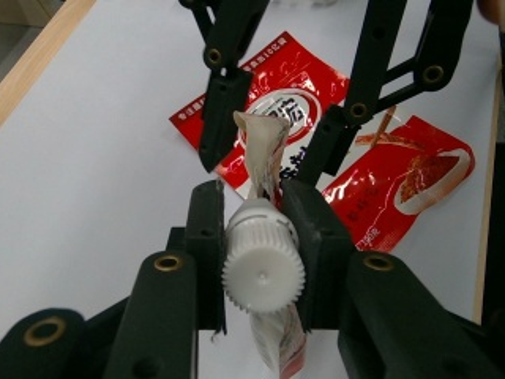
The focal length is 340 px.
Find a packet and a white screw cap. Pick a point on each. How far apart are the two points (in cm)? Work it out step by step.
Packet: at (401, 172), depth ≈ 26.4 cm
White screw cap: at (264, 269), depth ≈ 7.9 cm
Offset across the image ≈ 13.6 cm
Depth offset = 26.4 − 7.9 = 18.5 cm
Straight-line distance = √(offset across the image² + depth offset²) = √(13.6² + 18.5²) = 23.0 cm
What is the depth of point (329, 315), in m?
0.079
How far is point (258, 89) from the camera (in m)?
0.345
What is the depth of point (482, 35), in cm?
32.5
